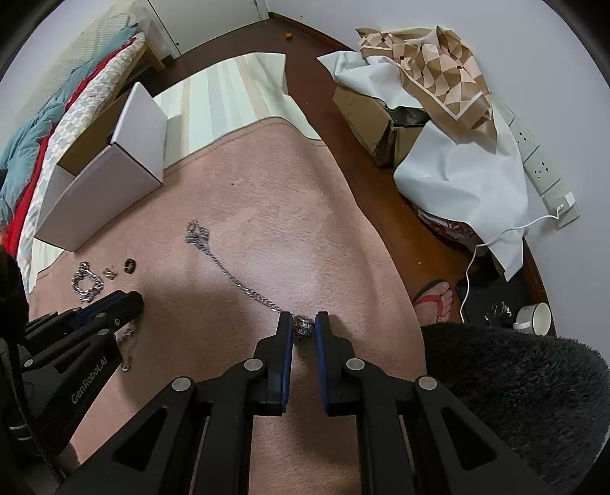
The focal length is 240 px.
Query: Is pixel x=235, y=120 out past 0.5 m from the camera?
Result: no
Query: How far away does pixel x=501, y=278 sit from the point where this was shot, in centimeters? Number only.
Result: 48.3
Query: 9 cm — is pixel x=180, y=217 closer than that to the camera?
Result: no
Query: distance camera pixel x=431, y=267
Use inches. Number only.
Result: 21.6
